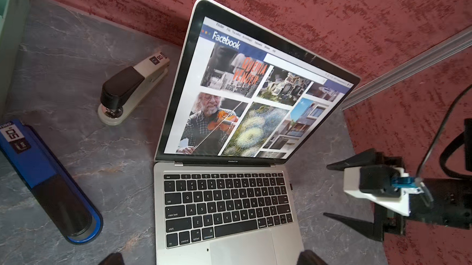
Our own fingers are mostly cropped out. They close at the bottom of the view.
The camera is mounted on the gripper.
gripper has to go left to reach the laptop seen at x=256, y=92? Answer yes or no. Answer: No.
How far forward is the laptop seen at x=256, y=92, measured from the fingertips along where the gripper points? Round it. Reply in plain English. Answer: 8 inches ahead.
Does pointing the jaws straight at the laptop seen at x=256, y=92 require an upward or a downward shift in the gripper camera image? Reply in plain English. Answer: Up, toward the laptop seen at x=256, y=92.
